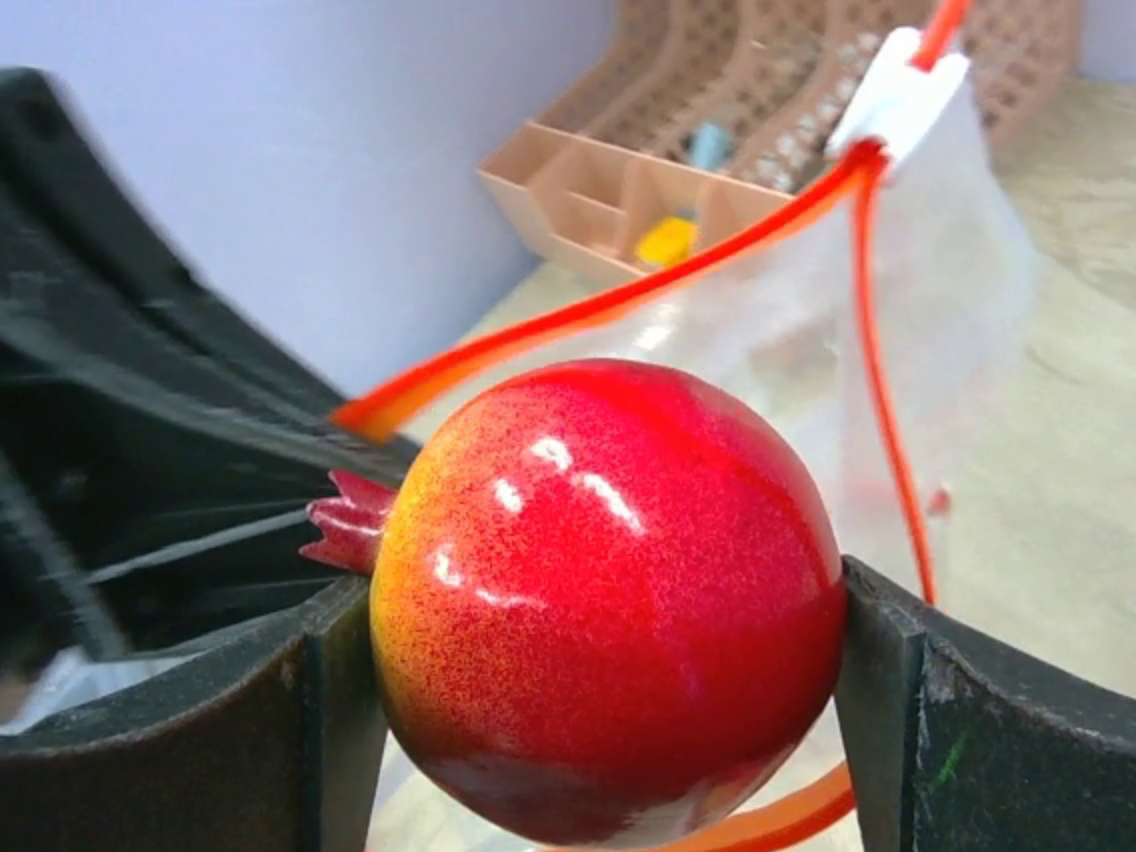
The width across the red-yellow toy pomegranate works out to 66 millimetres.
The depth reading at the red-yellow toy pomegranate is 97 millimetres.
